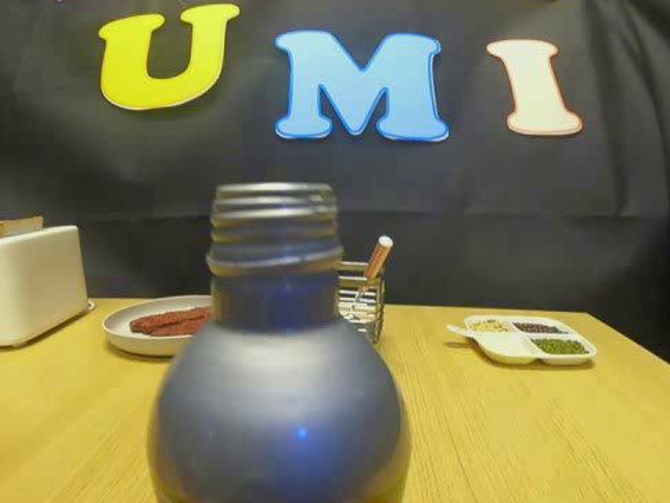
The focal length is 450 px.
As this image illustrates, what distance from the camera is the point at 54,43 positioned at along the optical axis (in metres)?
0.858

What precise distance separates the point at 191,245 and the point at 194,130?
0.874ft

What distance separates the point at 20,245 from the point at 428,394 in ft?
1.860

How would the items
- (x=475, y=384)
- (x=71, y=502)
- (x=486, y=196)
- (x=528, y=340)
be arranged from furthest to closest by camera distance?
(x=486, y=196), (x=528, y=340), (x=475, y=384), (x=71, y=502)

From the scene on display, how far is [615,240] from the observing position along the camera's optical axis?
2.465ft

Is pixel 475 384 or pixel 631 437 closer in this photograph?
pixel 631 437

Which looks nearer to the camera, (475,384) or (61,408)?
(61,408)

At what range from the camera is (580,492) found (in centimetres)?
21.1

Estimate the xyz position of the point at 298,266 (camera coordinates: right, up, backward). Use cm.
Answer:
(-0.7, -0.3, -8.8)

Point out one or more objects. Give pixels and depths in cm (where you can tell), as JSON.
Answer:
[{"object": "wire holder", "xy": [363, 302]}, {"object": "table", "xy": [647, 471], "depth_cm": 22.3}, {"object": "plate", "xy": [125, 331]}, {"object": "bottle", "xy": [280, 444], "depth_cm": 7.5}, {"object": "white toaster", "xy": [17, 284], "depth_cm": 51.6}, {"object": "divided tray", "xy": [525, 341], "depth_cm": 47.1}]

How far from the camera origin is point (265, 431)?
0.249 feet

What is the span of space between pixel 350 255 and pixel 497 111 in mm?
428

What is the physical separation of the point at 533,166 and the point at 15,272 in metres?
0.866

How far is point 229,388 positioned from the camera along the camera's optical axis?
0.081 m

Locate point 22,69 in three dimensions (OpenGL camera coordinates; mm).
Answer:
(-747, 595, -863)

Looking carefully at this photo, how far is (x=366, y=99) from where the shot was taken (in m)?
0.816

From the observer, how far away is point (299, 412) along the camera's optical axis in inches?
3.11

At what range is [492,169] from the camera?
0.791m
